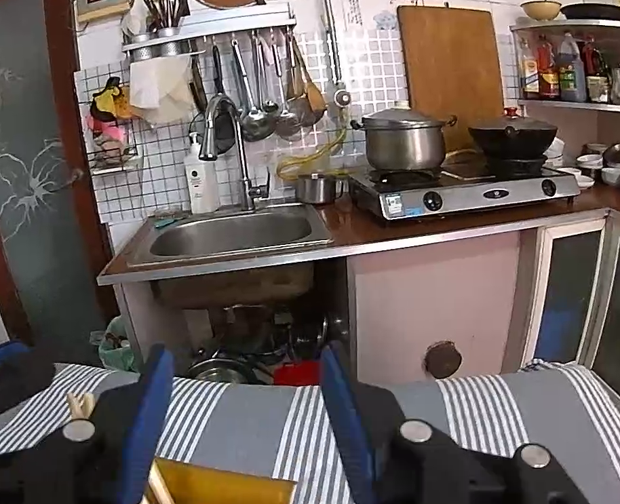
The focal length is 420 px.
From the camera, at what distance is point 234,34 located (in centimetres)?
127.3

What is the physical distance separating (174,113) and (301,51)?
1.660 ft

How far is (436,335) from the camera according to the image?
1.211 metres

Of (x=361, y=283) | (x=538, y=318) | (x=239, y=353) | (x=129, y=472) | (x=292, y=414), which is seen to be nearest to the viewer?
(x=129, y=472)

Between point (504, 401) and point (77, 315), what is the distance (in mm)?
1691

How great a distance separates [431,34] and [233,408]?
1.497 m

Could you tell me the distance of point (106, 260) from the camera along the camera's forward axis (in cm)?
152.0

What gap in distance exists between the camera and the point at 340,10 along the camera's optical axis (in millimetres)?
1349

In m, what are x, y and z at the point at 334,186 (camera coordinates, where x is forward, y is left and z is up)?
(1.444, -0.089, 0.227)

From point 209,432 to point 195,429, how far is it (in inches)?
0.69

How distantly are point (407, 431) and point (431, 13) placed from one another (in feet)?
5.514

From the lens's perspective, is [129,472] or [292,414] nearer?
[129,472]

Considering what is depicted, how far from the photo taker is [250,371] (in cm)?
132.7

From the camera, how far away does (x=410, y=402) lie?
462 mm

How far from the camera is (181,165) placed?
1.449 metres

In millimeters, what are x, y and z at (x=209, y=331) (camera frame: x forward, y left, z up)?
(1668, 407, -330)

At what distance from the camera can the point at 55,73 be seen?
49.48 inches

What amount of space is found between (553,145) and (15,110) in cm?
214.7

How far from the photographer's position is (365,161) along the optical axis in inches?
59.35

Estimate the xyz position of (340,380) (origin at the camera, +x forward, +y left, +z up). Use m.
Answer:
(0.107, -0.009, -0.034)

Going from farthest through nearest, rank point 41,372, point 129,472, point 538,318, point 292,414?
point 538,318, point 292,414, point 41,372, point 129,472

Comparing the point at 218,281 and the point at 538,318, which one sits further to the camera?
the point at 538,318

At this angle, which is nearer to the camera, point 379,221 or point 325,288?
point 379,221
